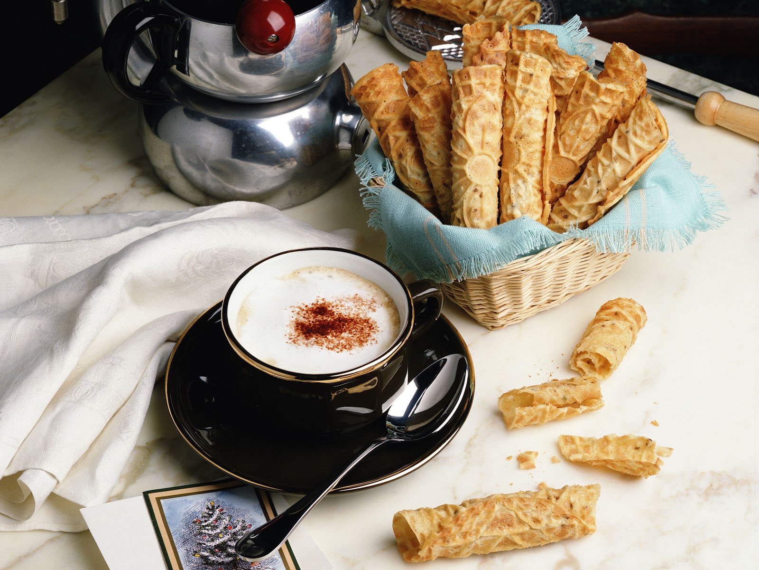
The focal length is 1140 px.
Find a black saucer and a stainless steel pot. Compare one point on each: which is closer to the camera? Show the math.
Black saucer: pixel (271, 451), depth ≈ 57.6 cm
Stainless steel pot: pixel (253, 143), depth ≈ 72.4 cm
Comparison: 57.6 < 72.4
Answer: black saucer
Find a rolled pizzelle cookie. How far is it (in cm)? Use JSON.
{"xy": [495, 523], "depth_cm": 55.7}
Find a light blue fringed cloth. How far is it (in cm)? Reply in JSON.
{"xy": [495, 247], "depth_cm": 62.4}
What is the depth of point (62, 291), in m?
0.655
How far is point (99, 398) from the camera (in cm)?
60.2
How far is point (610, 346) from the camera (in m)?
0.644
